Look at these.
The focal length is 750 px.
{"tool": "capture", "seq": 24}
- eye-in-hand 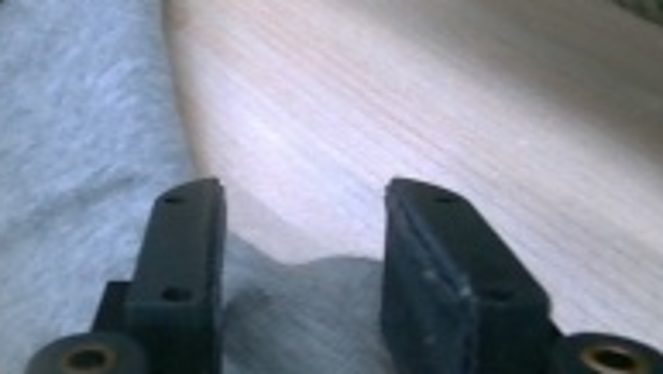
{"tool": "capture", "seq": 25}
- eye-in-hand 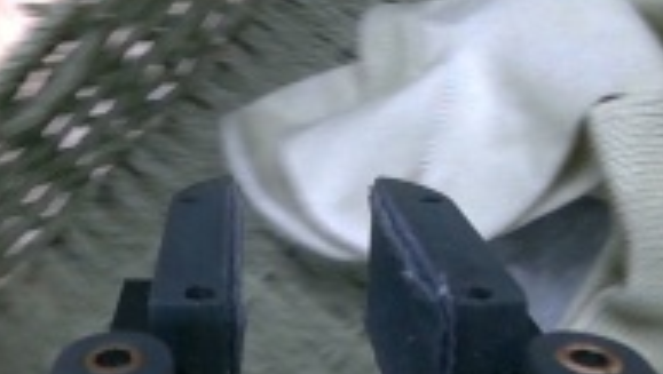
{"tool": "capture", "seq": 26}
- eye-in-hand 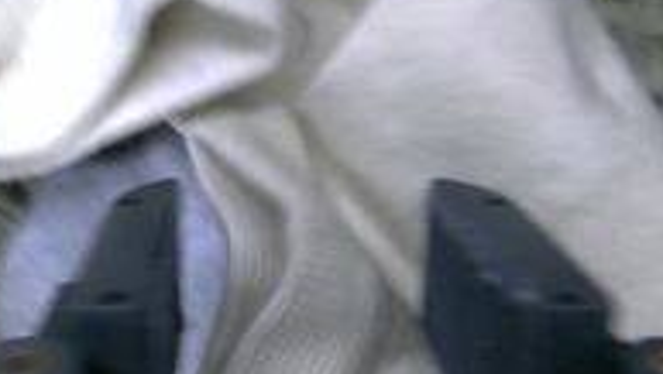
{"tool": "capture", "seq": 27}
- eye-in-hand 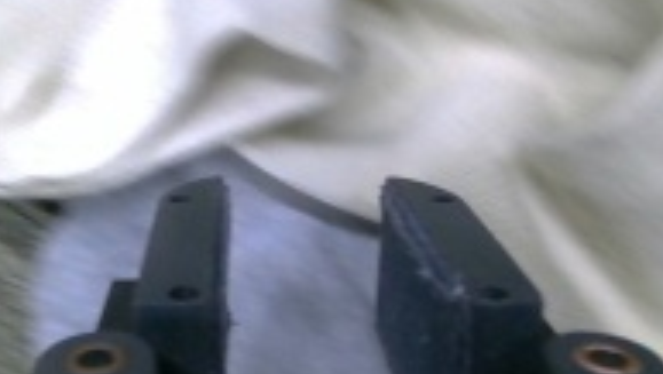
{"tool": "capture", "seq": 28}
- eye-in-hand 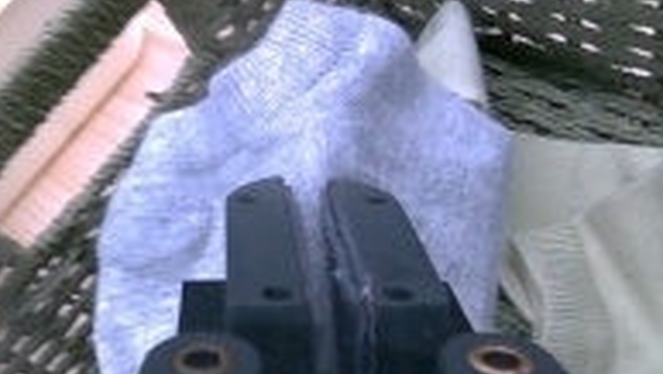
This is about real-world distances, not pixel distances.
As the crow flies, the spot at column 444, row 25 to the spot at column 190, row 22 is 3.2 inches.
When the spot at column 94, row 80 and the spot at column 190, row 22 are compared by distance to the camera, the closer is the spot at column 190, row 22.
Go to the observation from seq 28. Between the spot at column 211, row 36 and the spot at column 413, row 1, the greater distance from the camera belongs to the spot at column 413, row 1.
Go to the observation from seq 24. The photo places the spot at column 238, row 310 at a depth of 4.1 inches.
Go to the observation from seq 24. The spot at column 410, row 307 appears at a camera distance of 3.4 inches.
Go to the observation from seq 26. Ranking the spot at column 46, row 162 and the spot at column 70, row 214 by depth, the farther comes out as the spot at column 70, row 214.
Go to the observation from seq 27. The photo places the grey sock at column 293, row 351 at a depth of 4.8 inches.
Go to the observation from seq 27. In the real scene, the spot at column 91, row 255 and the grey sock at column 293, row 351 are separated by 1.9 inches, point to point.
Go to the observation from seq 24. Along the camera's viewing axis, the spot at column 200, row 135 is 5.9 inches out.
